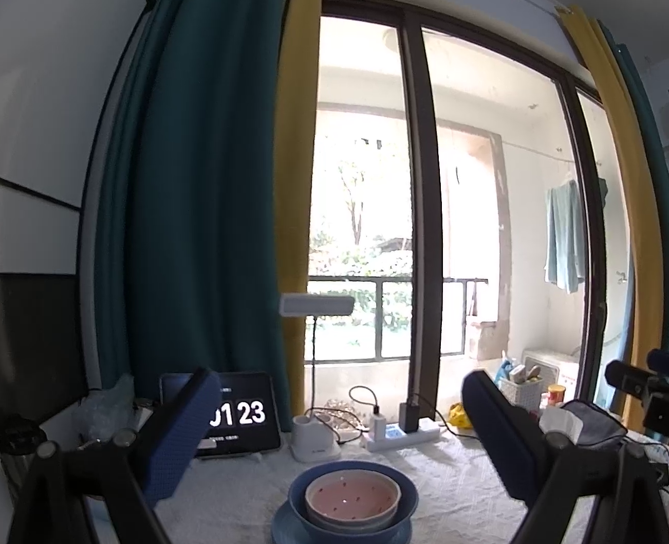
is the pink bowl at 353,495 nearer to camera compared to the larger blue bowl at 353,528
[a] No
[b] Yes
[a] No
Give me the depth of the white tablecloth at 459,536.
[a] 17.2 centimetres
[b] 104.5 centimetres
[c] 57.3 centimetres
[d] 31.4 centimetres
[d] 31.4 centimetres
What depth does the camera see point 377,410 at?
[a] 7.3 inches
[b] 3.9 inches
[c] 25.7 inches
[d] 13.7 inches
[c] 25.7 inches
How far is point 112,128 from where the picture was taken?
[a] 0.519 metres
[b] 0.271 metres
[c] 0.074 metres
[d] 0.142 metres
[a] 0.519 metres
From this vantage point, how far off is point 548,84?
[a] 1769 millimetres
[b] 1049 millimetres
[b] 1049 millimetres
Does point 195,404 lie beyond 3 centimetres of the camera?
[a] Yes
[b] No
[a] Yes
